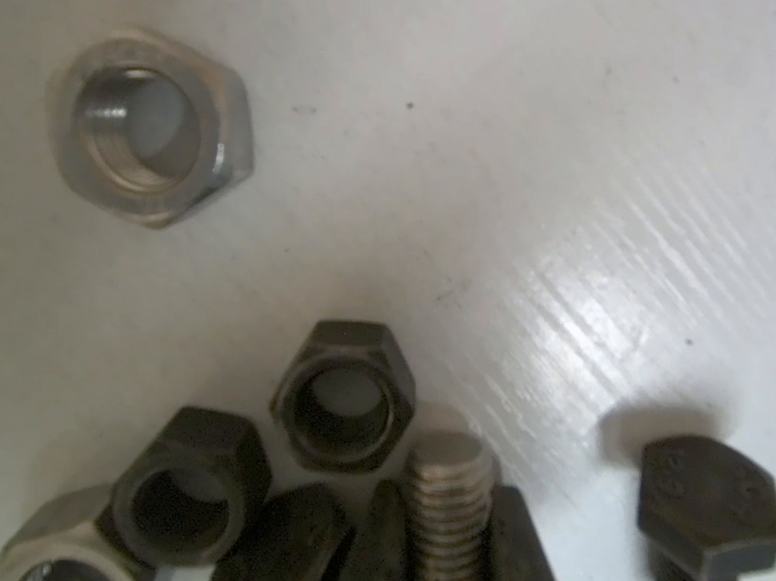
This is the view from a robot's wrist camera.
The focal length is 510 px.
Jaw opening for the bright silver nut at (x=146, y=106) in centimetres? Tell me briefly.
Just about 2.7 cm.

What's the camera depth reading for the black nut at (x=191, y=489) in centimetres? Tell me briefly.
8.5 cm.

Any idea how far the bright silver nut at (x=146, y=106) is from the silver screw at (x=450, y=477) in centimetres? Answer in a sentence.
They're about 6.7 cm apart.

